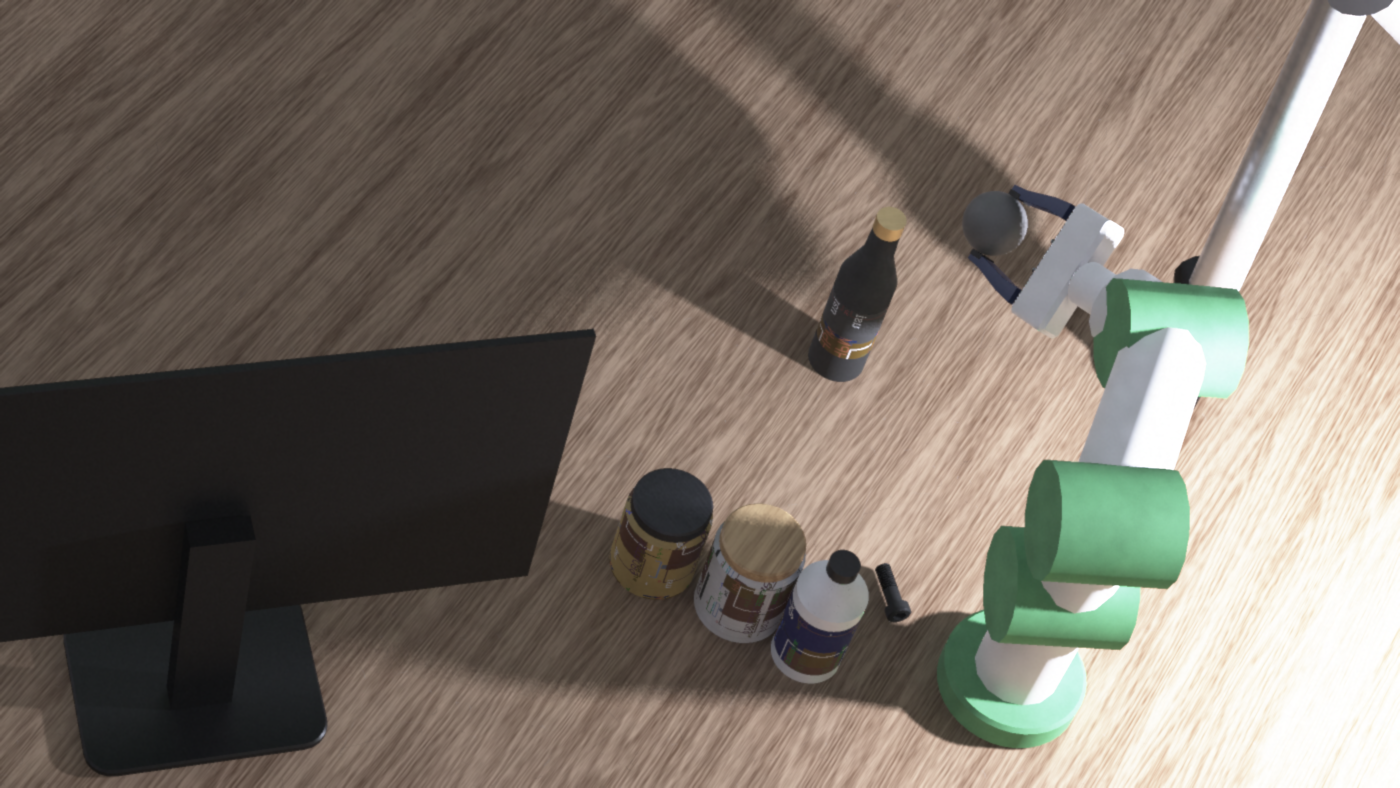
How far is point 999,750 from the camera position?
2.842 metres

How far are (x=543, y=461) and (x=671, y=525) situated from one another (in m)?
0.259

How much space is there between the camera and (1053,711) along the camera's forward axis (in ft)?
9.312

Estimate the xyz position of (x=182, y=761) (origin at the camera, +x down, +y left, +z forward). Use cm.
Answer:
(32.8, 46.2, 265.0)

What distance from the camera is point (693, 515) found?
279.1cm

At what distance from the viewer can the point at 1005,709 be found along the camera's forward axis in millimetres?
2829

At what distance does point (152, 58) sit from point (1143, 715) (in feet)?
4.056

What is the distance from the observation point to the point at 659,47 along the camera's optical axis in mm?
3297

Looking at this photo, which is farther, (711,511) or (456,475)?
(711,511)

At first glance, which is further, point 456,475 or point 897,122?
point 897,122

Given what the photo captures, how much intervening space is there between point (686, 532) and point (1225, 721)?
578 millimetres

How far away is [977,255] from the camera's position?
3.025m

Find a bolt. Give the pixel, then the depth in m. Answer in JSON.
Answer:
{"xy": [892, 595], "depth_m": 2.899}

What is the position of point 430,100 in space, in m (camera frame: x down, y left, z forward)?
(-0.315, 0.289, 3.183)

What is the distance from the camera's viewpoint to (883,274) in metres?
2.945

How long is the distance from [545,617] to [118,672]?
1.331 ft

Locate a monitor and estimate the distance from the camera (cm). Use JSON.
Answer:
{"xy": [262, 523], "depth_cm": 251.4}

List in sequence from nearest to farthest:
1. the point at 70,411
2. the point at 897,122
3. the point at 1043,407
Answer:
the point at 70,411 → the point at 1043,407 → the point at 897,122

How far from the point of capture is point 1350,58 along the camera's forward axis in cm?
351.2
